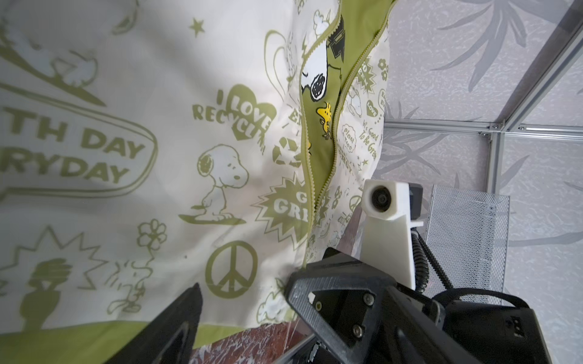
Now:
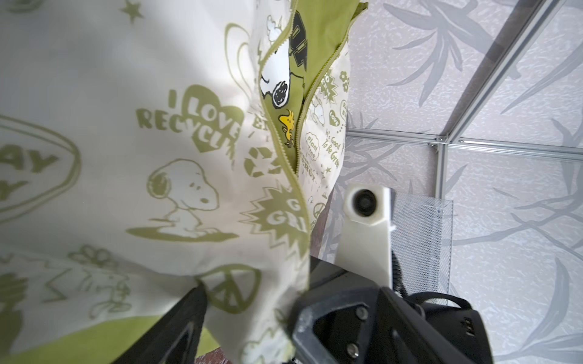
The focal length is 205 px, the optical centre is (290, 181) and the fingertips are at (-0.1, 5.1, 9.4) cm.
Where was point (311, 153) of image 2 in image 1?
[347, 145]
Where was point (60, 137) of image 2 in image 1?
[145, 129]
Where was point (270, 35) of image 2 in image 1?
[317, 29]
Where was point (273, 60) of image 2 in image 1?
[312, 53]
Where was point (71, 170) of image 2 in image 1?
[152, 155]
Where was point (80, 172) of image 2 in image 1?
[157, 156]
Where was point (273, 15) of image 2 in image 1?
[320, 9]
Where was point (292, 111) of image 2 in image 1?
[329, 103]
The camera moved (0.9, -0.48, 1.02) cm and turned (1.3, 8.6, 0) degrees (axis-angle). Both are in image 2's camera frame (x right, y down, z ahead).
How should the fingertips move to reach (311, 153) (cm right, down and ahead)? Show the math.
Match in image 1: (347, 145)
Lens distortion: small
With the camera's turn undone = (347, 145) rotated by (-1.3, -8.6, 0) degrees = (315, 151)
Parallax in x = 315 - 311 = 4 px, too small to triangulate
Depth by eye: about 34.2 cm
Right of the camera: about 3.5 cm
Down from the camera: about -4.4 cm
Offset = (right, down, depth) - fingertips = (3.5, -4.4, 34.2) - (-0.1, 5.1, 9.4) = (3.6, -9.5, 24.8) cm
Is that point where the fingertips would close? no
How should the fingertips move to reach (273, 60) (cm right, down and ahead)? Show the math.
Match in image 1: (312, 53)
Lens distortion: small
With the camera's turn undone = (312, 53) rotated by (-1.3, -8.6, 0) degrees = (281, 60)
Parallax in x = 281 - 273 = 8 px, too small to triangulate
Depth by eye: about 23.7 cm
Right of the camera: about -1.9 cm
Down from the camera: about -13.2 cm
Offset = (right, down, depth) - fingertips = (-1.9, -13.2, 23.7) - (-0.1, 5.1, 9.4) = (-1.8, -18.3, 14.3) cm
Is that point where the fingertips would close? no
